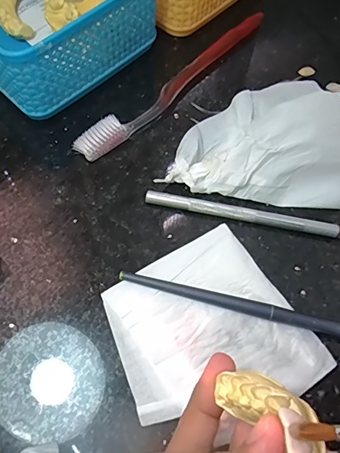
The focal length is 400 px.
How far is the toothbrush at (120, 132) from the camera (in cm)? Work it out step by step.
Edges: (72, 149), (263, 17)
Real size across the view ≈ 17.1 cm
Size in pixels = sqrt((263 - 72)^2 + (149 - 17)^2) = 232 px
Depth = focal length * real size / size in pixels = 400 * 17.1 / 232 = 29.5 cm
